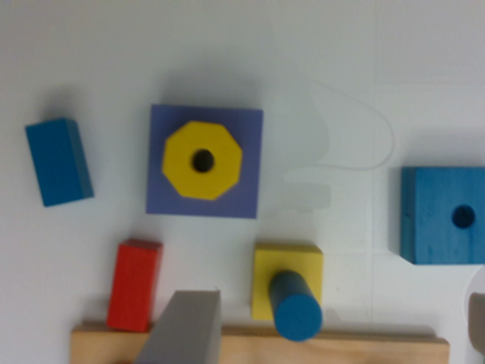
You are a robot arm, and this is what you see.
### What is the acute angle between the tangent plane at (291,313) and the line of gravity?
88°

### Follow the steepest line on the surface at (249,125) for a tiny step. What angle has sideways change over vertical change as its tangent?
88°

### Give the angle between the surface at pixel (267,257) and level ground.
5°

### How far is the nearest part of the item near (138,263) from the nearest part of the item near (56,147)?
0.043 m

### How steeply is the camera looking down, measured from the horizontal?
88°

